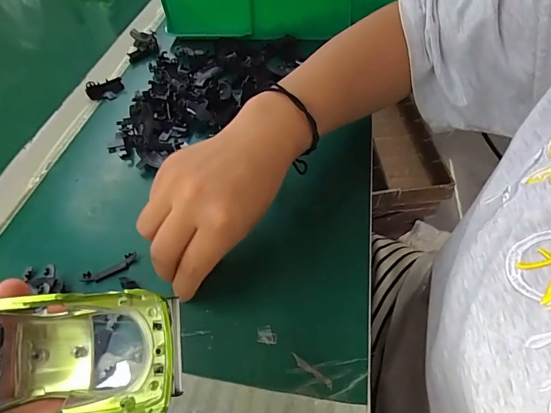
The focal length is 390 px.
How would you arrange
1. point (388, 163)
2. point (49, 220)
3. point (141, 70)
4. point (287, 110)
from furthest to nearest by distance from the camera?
point (388, 163), point (141, 70), point (49, 220), point (287, 110)

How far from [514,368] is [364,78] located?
230 mm

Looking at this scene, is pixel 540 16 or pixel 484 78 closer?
pixel 540 16

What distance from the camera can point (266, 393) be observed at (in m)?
0.23

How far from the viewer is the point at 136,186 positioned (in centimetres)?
37.5

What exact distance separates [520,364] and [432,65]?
23.3 centimetres

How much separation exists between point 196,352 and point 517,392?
0.18 meters

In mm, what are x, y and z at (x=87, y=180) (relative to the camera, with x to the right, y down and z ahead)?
(-175, -24, 365)

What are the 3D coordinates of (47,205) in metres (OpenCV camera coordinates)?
(-0.202, 0.000, 0.347)

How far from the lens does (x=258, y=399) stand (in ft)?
0.75

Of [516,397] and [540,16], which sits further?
[540,16]

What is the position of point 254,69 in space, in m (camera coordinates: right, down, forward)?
(-0.024, -0.150, 0.433)

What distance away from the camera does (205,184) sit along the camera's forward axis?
0.782 ft

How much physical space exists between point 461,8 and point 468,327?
0.731 feet

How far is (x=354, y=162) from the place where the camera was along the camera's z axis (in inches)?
13.84

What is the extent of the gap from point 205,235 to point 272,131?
0.09 meters

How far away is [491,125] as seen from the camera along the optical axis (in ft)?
1.11

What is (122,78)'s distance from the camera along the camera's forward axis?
1.522 ft

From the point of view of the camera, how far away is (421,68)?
1.060ft

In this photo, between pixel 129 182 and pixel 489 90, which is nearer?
pixel 489 90

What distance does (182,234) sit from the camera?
0.771ft

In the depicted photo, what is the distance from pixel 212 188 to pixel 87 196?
18.3 cm

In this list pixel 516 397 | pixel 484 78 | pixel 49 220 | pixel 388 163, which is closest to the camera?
pixel 516 397
